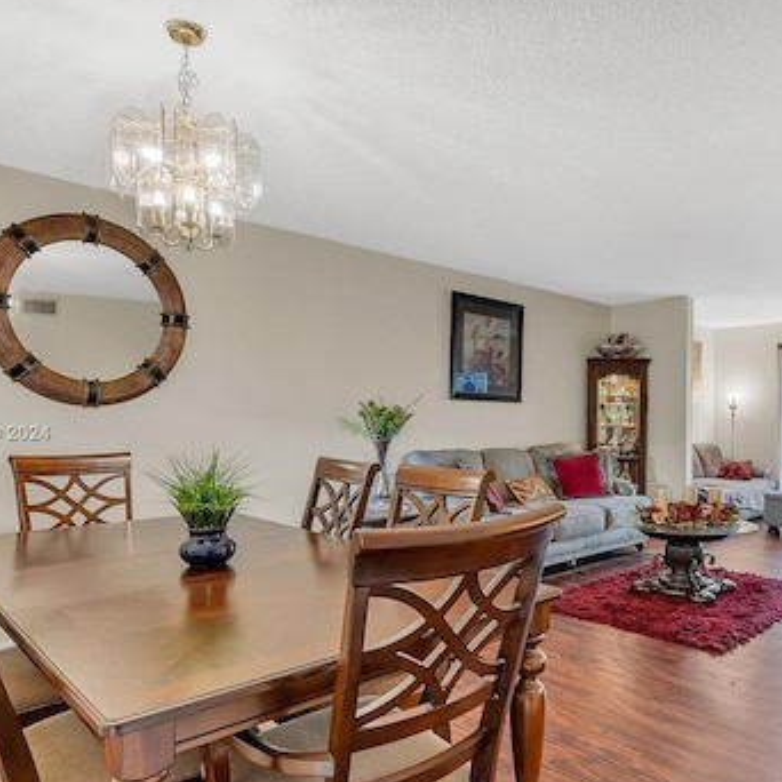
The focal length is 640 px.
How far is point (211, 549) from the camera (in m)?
1.814
